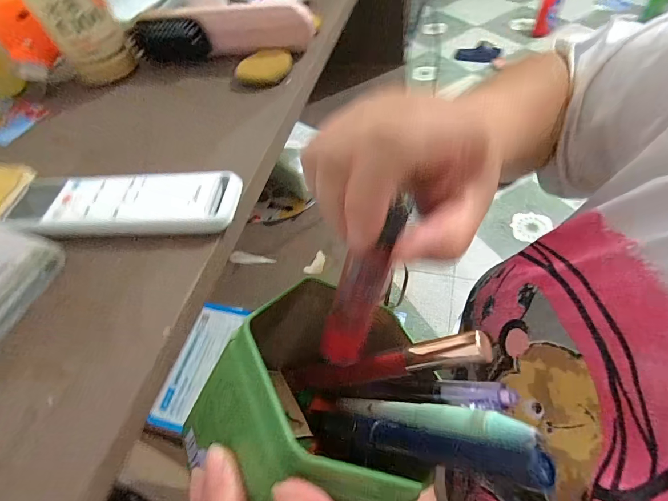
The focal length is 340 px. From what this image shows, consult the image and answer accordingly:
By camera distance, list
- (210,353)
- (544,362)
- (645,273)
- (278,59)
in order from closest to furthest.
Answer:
(645,273) < (544,362) < (278,59) < (210,353)

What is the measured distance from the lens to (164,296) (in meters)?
0.200

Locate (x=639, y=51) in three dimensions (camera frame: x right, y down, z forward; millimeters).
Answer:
(202, -132, 227)

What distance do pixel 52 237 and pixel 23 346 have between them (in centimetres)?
7.4

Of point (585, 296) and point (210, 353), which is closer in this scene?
point (585, 296)

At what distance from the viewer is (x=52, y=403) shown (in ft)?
0.566

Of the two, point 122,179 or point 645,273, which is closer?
point 645,273

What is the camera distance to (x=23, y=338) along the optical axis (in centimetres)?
18.8

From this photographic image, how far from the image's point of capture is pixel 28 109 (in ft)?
1.134

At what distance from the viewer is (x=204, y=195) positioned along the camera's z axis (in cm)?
21.8

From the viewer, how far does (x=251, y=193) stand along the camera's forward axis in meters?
0.253

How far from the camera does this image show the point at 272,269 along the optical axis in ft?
2.054

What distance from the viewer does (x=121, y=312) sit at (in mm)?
197

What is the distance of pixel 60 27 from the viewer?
30.6 cm

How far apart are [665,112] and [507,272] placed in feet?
0.422

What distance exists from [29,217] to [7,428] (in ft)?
0.449

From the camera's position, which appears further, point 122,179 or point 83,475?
point 122,179

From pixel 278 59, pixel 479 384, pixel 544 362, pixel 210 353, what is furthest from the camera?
pixel 210 353

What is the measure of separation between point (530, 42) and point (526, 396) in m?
2.782

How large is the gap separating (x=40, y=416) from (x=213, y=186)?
0.499ft

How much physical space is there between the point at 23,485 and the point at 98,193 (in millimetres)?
169

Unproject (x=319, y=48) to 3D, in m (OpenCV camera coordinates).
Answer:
(-0.019, -0.252, 0.421)

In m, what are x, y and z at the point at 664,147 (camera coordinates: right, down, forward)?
(0.187, -0.058, 0.195)
